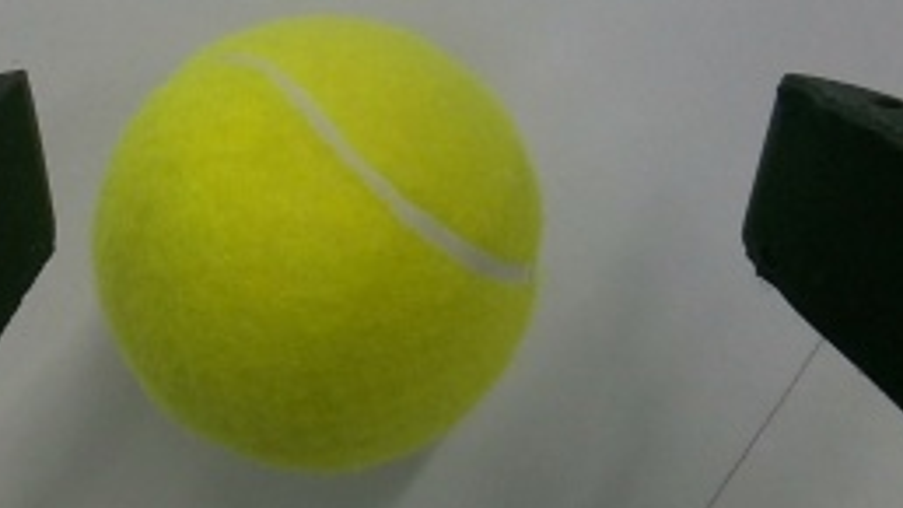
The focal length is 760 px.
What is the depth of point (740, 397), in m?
0.152
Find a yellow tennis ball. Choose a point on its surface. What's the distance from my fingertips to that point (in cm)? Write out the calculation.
Where the fingertips would meet: at (383, 139), depth ≈ 10.8 cm
Yellow tennis ball: at (316, 239), depth ≈ 8.8 cm
Ahead = object depth - fingertip depth = 8.8 - 10.8 = -2.0 cm
Right of the fingertips ≈ -0.9 cm
Down from the fingertips ≈ 1.2 cm
Distance = √(ahead² + right² + down²) = √((-2.0)² + (-0.9)² + 1.2²) = 2.5 cm
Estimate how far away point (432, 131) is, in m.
0.096
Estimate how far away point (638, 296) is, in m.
0.154
